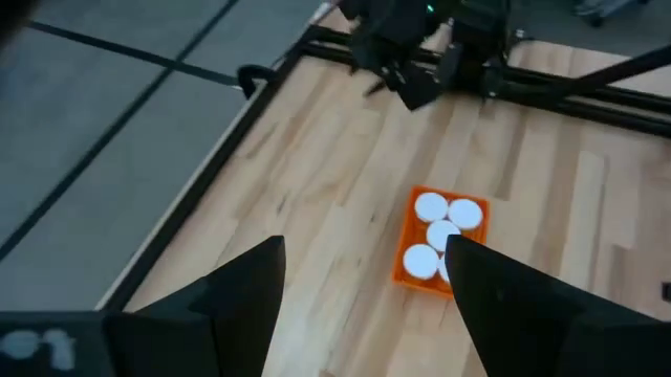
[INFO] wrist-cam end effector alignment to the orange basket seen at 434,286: Right: 118 millimeters, down: 217 millimeters
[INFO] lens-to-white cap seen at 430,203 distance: 484 millimeters
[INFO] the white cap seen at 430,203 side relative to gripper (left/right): Right
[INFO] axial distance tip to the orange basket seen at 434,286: 286 millimeters
